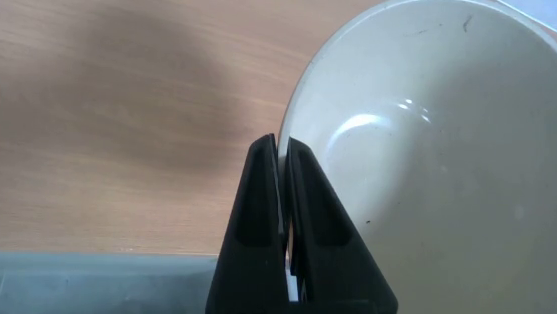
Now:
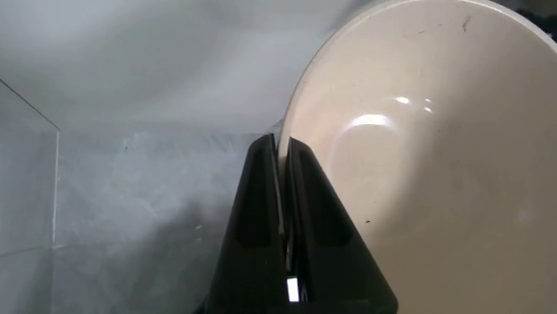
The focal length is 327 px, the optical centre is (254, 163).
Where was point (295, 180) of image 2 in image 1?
on the gripper
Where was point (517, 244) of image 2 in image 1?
out of view
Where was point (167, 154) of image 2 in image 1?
[98, 289]
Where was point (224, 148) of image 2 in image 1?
[149, 283]
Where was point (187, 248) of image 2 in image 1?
out of view
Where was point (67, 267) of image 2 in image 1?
out of view
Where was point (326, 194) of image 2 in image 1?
on the gripper
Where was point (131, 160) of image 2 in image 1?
[65, 294]
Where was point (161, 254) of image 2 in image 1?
out of view
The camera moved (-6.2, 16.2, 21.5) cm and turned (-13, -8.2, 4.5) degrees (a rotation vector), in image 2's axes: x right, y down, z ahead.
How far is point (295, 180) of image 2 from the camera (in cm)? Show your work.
Same point in image 1: it moves with the camera, so can't triangulate
Depth by eye ≈ 9.3 cm
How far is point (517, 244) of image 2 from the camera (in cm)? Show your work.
Same point in image 1: out of view, so can't triangulate
Depth by eye ≈ 13.6 cm
